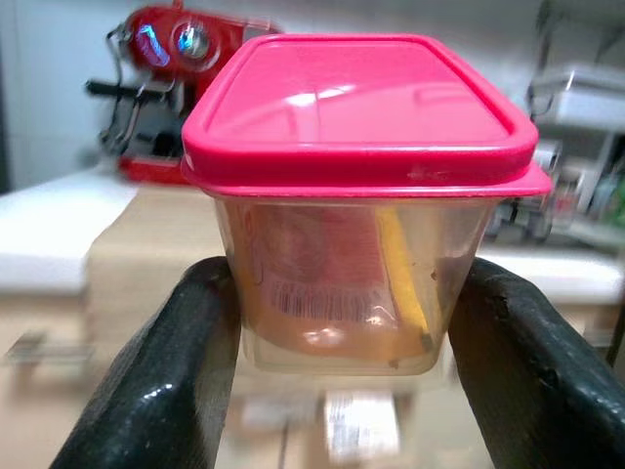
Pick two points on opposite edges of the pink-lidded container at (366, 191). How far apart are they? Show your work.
True span ≈ 9.7 cm
Edge pixels: (366, 34), (366, 373)
Span in pixels = 373 - 34 = 339 px
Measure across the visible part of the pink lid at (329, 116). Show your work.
True span ≈ 6.2 cm
Edge pixels: (189, 116), (524, 116)
Span in pixels = 524 - 189 = 335 px
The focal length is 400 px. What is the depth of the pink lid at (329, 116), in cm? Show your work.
Depth = focal length · true span / span in pixels = 400 · 6.2 / 335 = 7.4 cm
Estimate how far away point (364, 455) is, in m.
0.46
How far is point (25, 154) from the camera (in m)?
0.81
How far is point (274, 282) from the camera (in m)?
0.09
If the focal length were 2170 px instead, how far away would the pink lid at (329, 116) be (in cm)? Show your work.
Depth = focal length · true span / span in pixels = 2170 · 6.2 / 335 = 40.2 cm
